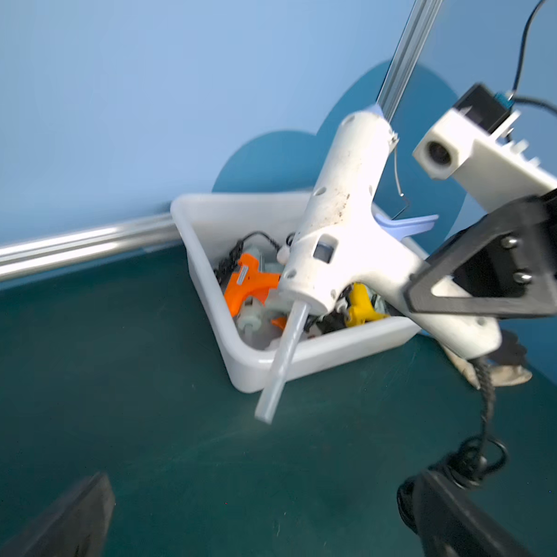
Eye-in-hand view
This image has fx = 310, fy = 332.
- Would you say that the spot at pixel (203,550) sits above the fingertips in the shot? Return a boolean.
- False.
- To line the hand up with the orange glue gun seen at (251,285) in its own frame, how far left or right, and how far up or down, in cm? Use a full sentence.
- To center the orange glue gun seen at (251,285) on the tool axis, the gripper moves 2.2 cm left and 10.3 cm down.
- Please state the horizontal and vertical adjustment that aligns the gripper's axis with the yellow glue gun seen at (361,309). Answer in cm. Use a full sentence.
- The alignment correction needed for the yellow glue gun seen at (361,309) in the gripper's frame is 14.4 cm right and 14.7 cm down.
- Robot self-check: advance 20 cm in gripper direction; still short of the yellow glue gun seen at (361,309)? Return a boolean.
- True
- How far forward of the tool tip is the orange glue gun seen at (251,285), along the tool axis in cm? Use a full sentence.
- The gripper's remaining advance to be level with the orange glue gun seen at (251,285) is 33.9 cm.
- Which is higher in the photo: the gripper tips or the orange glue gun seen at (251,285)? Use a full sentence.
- The orange glue gun seen at (251,285) is higher in the photo.
